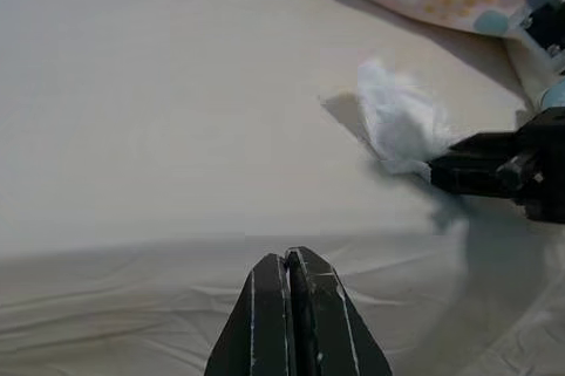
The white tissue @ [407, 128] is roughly 7.5 cm across.
